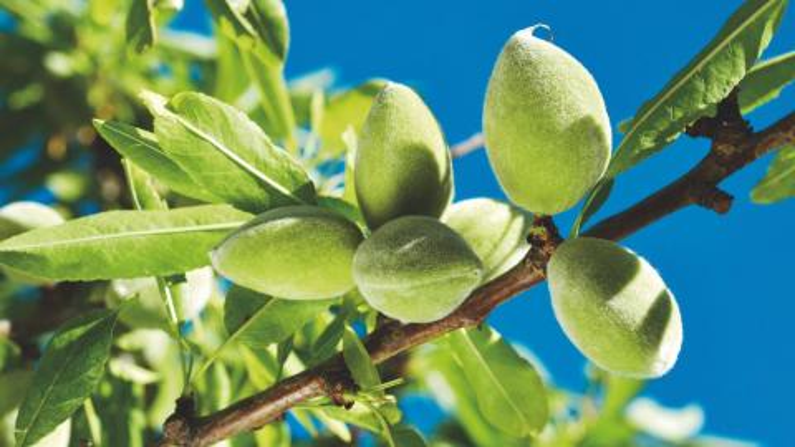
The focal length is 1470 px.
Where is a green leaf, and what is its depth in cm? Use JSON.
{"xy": [227, 153], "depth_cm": 31.2}
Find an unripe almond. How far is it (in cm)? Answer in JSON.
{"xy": [544, 124], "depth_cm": 28.5}
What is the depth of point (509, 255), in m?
0.323
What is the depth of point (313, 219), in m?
0.296
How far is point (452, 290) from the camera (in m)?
0.287
